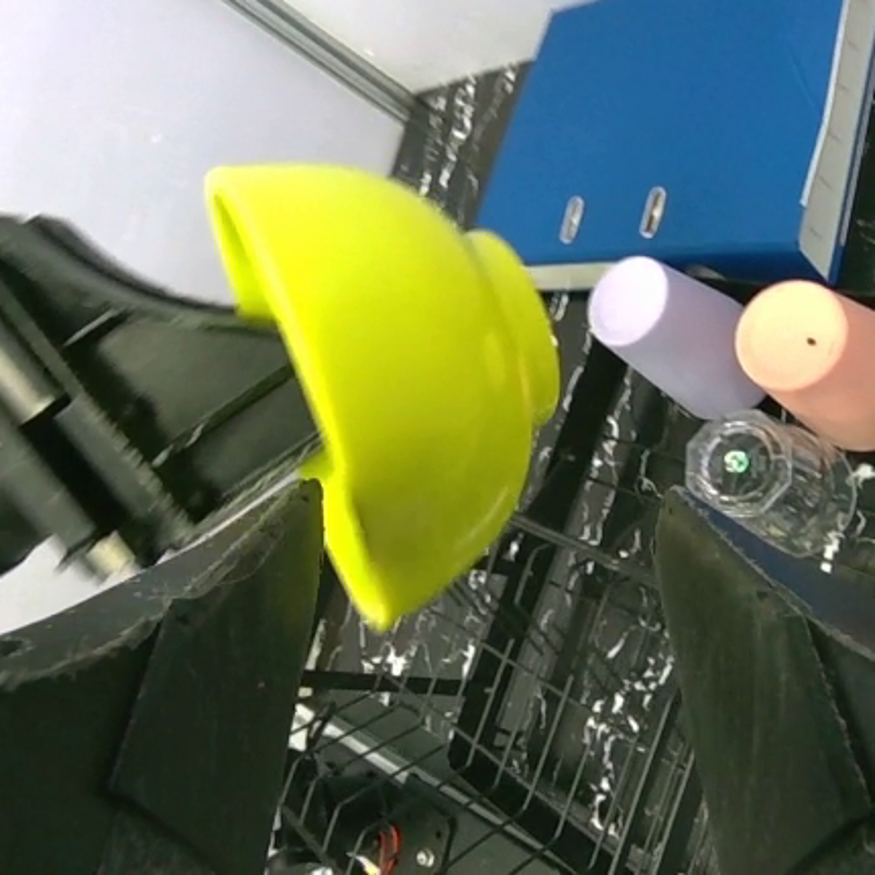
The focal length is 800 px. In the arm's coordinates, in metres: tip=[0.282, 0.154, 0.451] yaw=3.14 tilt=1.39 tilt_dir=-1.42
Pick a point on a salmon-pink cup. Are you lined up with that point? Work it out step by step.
Salmon-pink cup: pixel (829, 357)
Going straight down, the gripper lands at: (480, 499)
Error right in the image ≈ -0.008 m (measured parallel to the ground, though from here the point appears right of the landing spot)
Error up in the image ≈ 0.149 m
Image right, in the arm's axes = (cos(yaw), sin(yaw)) = (cos(3.14), sin(3.14)) = (-1.000, 0.002)
Image up, in the arm's axes = (-sin(yaw), cos(yaw)) = (-0.002, -1.000)
Move = error right * image right + error up * image up = -0.008 * (-1.000, 0.002) + 0.149 * (-0.002, -1.000) = (0.008, -0.149) m
Target = tip + move = (0.282, 0.154) + (0.008, -0.149) = (0.290, 0.005) m
Length of the move = sqrt(0.008^2 + (-0.149)^2) = 0.149 m
Lined up (within 0.02 m)? 0.149 >= 0.02, so no
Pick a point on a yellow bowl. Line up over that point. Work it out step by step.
Yellow bowl: pixel (412, 324)
Going straight down, the gripper lands at: (480, 499)
Error right in the image ≈ 0.004 m
Error up in the image ≈ 0.026 m
Image right, in the arm's axes = (cos(yaw), sin(yaw)) = (cos(3.14), sin(3.14)) = (-1.000, 0.002)
Image up, in the arm's axes = (-sin(yaw), cos(yaw)) = (-0.002, -1.000)
Move = error right * image right + error up * image up = 0.004 * (-1.000, 0.002) + 0.026 * (-0.002, -1.000) = (-0.004, -0.026) m
Target = tip + move = (0.282, 0.154) + (-0.004, -0.026) = (0.278, 0.128) m
Length of the move = sqrt((-0.004)^2 + (-0.026)^2) = 0.026 m
Lined up before the move (within 0.02 m)? 0.026 >= 0.02, so no
